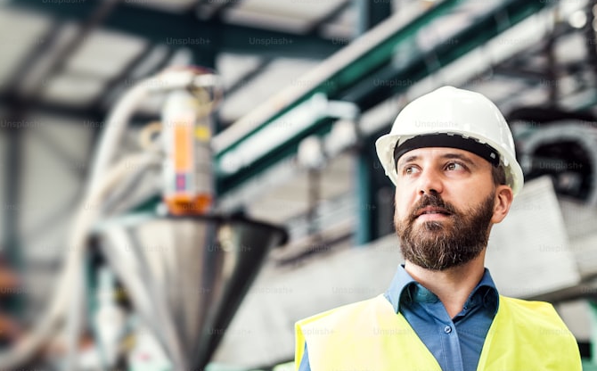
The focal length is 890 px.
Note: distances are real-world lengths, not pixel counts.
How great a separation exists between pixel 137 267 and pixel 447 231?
383 centimetres

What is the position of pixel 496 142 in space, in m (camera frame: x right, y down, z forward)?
(0.40, -0.09, 1.78)

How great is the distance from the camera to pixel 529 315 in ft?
5.95

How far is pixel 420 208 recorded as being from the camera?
1.69 meters

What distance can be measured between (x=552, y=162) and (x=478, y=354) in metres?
2.59

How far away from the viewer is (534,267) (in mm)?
3685

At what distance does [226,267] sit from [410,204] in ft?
12.0

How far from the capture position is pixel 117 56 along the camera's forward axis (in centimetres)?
965

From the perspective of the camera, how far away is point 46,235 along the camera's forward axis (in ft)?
34.0

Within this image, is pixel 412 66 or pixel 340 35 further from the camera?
pixel 340 35

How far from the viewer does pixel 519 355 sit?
65.9 inches

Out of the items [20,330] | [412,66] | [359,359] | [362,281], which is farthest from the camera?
[20,330]

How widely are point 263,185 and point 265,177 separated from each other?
32cm

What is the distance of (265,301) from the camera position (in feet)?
20.5

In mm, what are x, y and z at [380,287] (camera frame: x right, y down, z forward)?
(426, 533, 4595)

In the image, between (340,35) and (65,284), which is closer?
(65,284)

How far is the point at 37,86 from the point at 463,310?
8909mm

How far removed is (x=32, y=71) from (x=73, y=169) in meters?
1.27

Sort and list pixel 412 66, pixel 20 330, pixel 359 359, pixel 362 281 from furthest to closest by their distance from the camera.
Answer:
pixel 20 330, pixel 412 66, pixel 362 281, pixel 359 359

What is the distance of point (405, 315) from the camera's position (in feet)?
5.67

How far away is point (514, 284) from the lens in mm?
3790

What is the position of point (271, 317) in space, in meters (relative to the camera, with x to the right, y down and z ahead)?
(-0.19, 0.91, 6.10)

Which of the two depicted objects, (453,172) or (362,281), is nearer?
(453,172)
